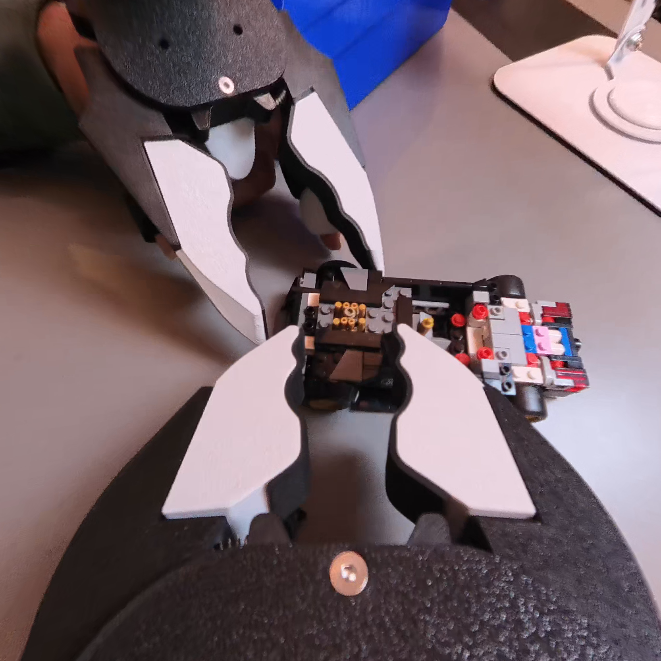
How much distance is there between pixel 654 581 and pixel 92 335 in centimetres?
30.7

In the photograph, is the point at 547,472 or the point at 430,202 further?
the point at 430,202

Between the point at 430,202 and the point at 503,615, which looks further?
the point at 430,202

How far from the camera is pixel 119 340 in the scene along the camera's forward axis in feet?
0.63

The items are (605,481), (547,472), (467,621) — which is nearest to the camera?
(467,621)

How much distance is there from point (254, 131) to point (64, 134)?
137mm

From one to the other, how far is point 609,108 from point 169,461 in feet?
1.31

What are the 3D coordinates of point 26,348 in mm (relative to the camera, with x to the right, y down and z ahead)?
(-170, 11, 191)

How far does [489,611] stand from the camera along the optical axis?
0.137 feet

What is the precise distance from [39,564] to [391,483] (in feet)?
0.56

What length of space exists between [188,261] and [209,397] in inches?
2.81

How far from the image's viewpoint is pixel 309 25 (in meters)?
0.19

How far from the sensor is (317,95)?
0.16 metres

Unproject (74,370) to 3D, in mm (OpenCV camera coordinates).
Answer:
(-139, 23, 183)

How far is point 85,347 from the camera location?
0.19 meters

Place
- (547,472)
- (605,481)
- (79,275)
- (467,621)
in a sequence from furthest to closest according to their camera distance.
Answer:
(79,275)
(605,481)
(547,472)
(467,621)

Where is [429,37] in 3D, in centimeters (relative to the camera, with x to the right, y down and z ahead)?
(10.2, -29.3, 33.5)

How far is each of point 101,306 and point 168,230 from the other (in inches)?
4.05

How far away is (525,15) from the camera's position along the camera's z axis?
1.183ft

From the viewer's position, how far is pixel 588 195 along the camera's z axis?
0.24 m

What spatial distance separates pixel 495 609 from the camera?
0.04 meters

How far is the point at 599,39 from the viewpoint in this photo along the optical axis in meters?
0.33
